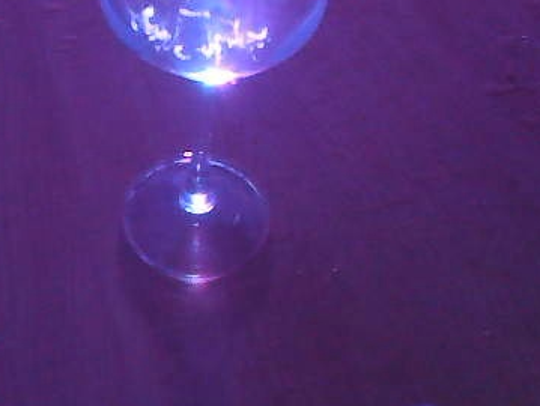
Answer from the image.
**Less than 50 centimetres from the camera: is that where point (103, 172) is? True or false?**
true

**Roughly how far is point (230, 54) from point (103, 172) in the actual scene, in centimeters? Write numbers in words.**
seventeen centimetres

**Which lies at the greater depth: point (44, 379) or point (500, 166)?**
point (500, 166)

